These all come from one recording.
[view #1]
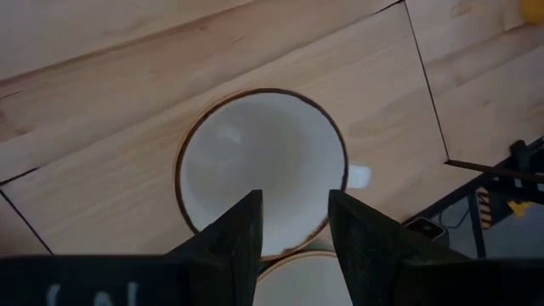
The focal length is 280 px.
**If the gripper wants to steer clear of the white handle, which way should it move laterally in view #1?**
left

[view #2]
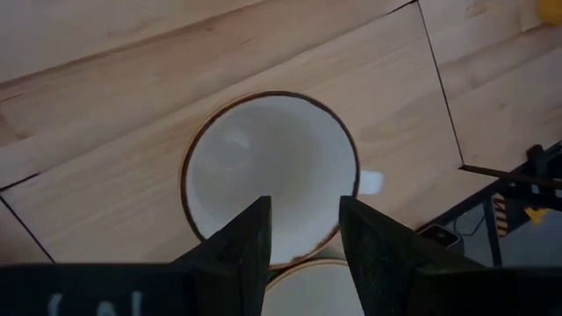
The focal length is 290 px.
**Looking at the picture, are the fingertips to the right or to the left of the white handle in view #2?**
left

